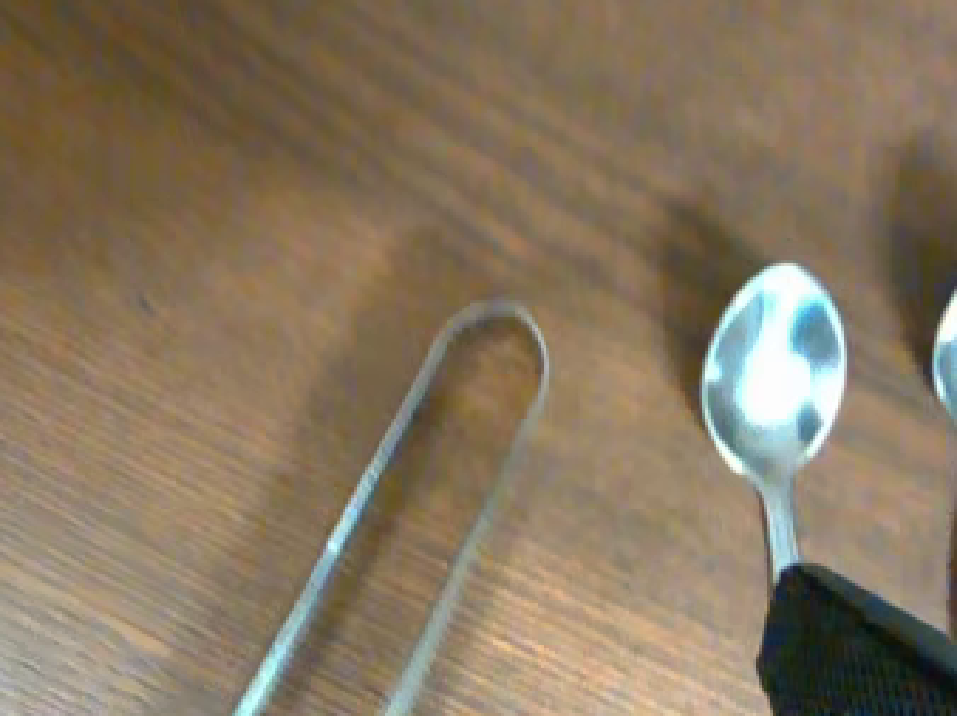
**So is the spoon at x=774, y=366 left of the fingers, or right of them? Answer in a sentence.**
From the hand's current position, the spoon at x=774, y=366 is to the right.

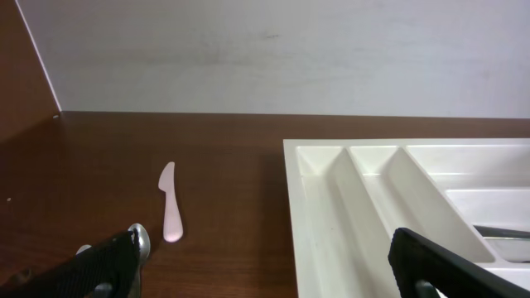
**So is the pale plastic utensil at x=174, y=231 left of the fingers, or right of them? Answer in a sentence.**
From the hand's current position, the pale plastic utensil at x=174, y=231 is to the left.

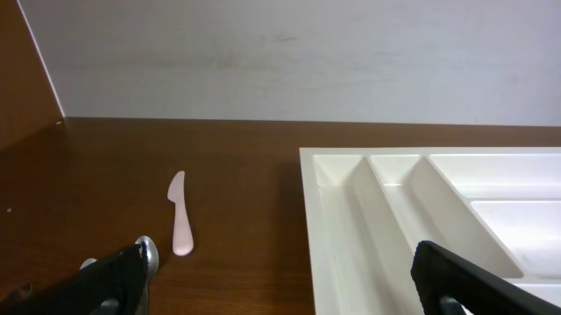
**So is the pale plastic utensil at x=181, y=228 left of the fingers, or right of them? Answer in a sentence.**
From the hand's current position, the pale plastic utensil at x=181, y=228 is to the left.

